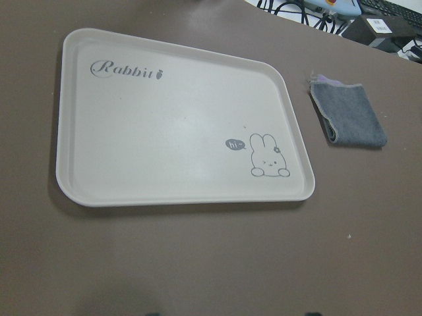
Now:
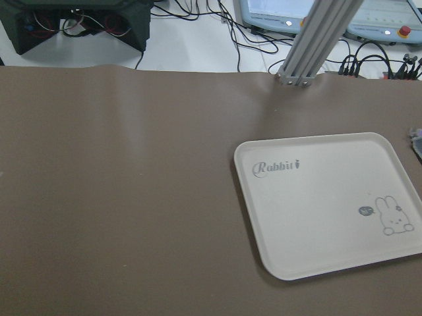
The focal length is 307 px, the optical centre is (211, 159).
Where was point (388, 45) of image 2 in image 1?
[314, 11]
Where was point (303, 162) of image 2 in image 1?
[168, 75]
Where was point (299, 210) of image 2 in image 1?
[143, 125]
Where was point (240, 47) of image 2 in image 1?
out of view
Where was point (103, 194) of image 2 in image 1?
out of view
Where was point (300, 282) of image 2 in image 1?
[113, 213]
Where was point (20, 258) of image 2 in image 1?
out of view
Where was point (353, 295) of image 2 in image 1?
[188, 240]
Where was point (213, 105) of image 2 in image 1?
out of view
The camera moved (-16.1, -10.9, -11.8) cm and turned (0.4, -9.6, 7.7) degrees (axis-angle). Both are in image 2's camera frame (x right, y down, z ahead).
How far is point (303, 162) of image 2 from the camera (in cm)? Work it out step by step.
Same point in image 1: (168, 75)
Lens distortion: small
With the camera's turn undone = (168, 75) rotated by (-0.4, 9.6, -7.7) degrees = (209, 81)
Parallax in x = 209 - 303 = -94 px
Pixels from centre = 209 - 211 = -2 px
Depth = (focal length * move right - pixels from centre * move ahead) / parallax = (307 * (-16.1) - (-2) * (-11.8)) / (-94) = (-4942.7 - 23.6) / (-94) = -4966.3 / (-94) = 52.8 cm
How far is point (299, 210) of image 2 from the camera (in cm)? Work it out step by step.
Same point in image 1: (143, 125)
Lens distortion: small
With the camera's turn undone = (143, 125) rotated by (-0.4, 9.6, -7.7) degrees = (192, 134)
Parallax in x = 192 - 299 = -107 px
Pixels from centre = 192 - 211 = -19 px
Depth = (focal length * move right - pixels from centre * move ahead) / parallax = (307 * (-16.1) - (-19) * (-11.8)) / (-107) = (-4942.7 - 224.2) / (-107) = -5166.9 / (-107) = 48.3 cm
